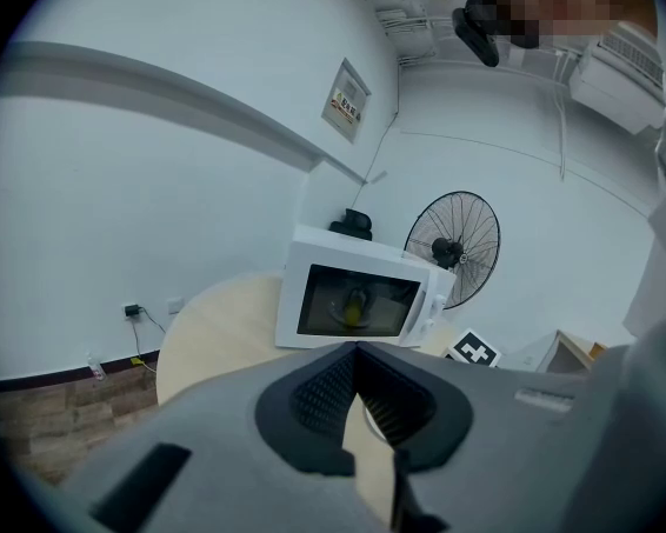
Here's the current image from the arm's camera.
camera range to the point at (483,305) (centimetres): 123
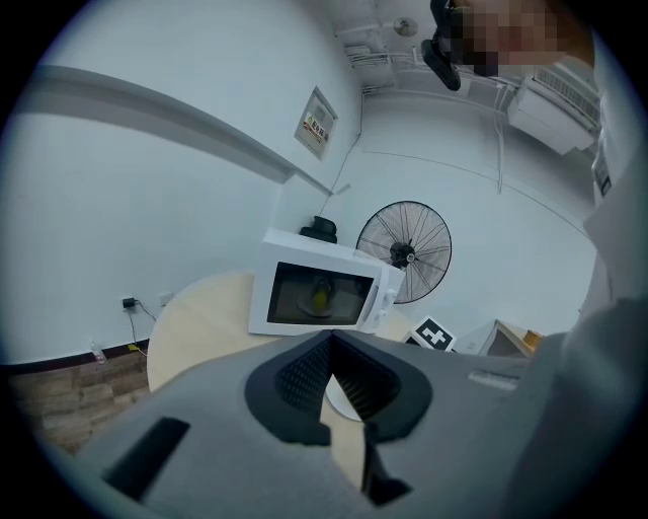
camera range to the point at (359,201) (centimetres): 170
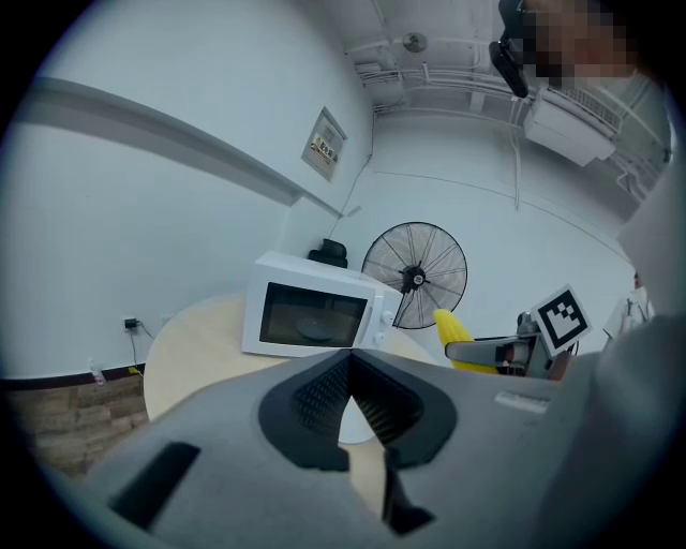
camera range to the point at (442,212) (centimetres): 146
